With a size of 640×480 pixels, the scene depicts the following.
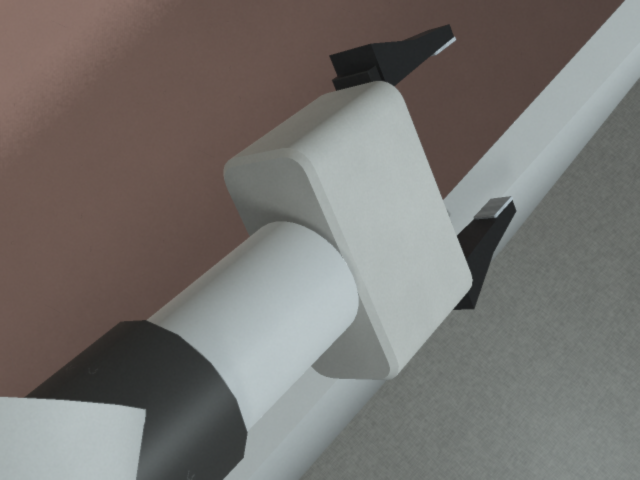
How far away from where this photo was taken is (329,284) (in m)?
0.30

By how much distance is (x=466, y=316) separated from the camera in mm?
1612

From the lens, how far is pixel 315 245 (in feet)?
1.00

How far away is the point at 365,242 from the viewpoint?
31.9 centimetres

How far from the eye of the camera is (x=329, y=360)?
34.5 centimetres

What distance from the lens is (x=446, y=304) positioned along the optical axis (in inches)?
13.86

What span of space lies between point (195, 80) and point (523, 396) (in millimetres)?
984

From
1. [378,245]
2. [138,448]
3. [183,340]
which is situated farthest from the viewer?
[378,245]

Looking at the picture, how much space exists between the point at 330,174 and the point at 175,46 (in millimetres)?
545

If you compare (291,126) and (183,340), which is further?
(291,126)

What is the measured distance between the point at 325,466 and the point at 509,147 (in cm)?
117.5

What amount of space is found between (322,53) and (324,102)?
0.48 metres

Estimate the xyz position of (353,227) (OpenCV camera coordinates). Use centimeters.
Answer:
(1.1, -0.4, 31.5)

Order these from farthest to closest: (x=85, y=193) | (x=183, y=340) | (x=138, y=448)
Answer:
(x=85, y=193)
(x=183, y=340)
(x=138, y=448)

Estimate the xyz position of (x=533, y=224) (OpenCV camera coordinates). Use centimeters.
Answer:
(38.2, -2.8, 165.2)

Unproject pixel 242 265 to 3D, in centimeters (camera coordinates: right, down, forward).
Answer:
(-2.5, 0.8, 29.5)

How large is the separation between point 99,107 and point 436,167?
29.6 centimetres

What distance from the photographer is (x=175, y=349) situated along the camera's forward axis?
258 mm

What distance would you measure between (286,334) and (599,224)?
4.791 feet

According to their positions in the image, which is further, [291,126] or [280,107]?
[280,107]

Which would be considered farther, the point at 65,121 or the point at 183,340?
the point at 65,121

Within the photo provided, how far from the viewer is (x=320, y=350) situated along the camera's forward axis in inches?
11.93

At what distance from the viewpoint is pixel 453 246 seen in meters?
0.36
